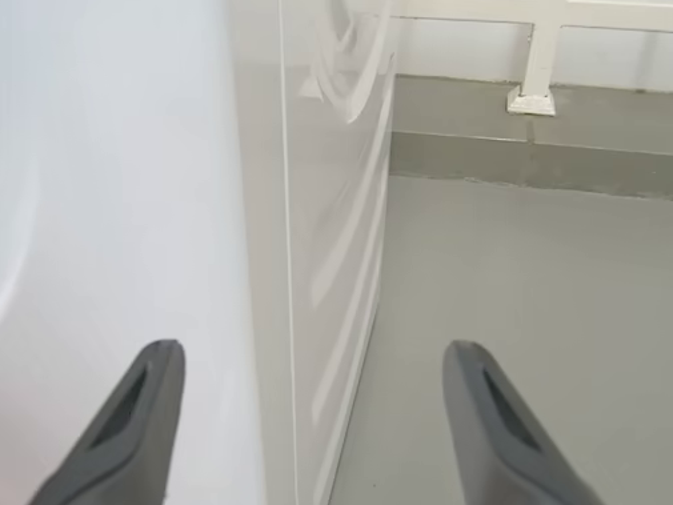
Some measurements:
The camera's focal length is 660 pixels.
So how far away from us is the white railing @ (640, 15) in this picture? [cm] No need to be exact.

99 centimetres.

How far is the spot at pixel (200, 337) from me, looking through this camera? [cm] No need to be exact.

25 centimetres.

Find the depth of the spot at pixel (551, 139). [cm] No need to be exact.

100 centimetres.

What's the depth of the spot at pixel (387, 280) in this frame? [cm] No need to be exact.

81 centimetres.

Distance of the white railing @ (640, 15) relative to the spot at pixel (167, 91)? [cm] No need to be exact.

98 centimetres.

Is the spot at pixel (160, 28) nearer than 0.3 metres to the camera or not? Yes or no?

Yes.

